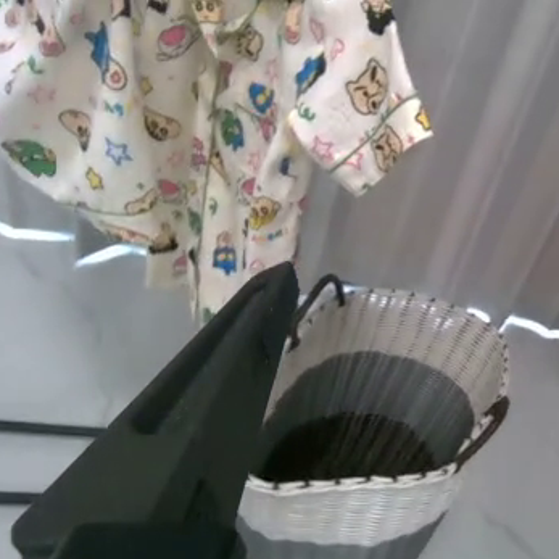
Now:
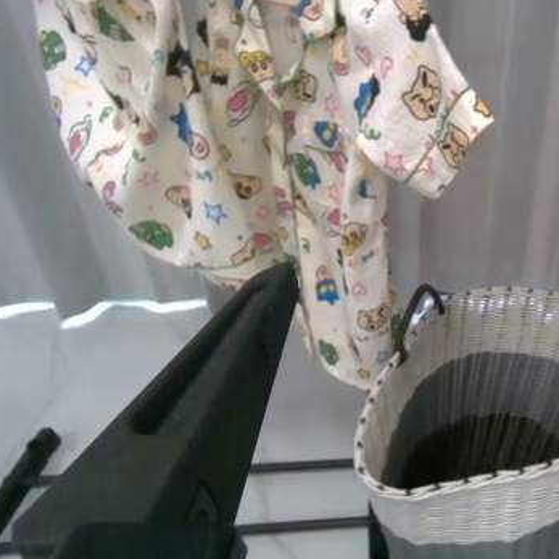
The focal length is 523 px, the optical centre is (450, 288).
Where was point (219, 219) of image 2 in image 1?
[121, 161]
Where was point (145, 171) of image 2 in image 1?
[40, 85]
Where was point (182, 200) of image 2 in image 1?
[79, 128]
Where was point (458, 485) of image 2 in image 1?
[328, 485]
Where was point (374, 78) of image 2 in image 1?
[322, 56]
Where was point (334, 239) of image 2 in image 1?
[244, 208]
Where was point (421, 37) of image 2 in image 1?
[378, 31]
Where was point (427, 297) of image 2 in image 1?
[331, 287]
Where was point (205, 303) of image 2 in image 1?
[70, 239]
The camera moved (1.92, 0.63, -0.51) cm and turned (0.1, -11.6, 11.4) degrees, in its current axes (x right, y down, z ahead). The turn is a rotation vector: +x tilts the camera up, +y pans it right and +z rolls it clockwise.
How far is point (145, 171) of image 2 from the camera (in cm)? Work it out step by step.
Match in image 1: (40, 85)
Lens distortion: too large to triangulate
Depth ≈ 56.5 cm
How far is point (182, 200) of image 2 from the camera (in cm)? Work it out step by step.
Match in image 1: (79, 128)
Lens distortion: too large to triangulate
Depth ≈ 59.4 cm
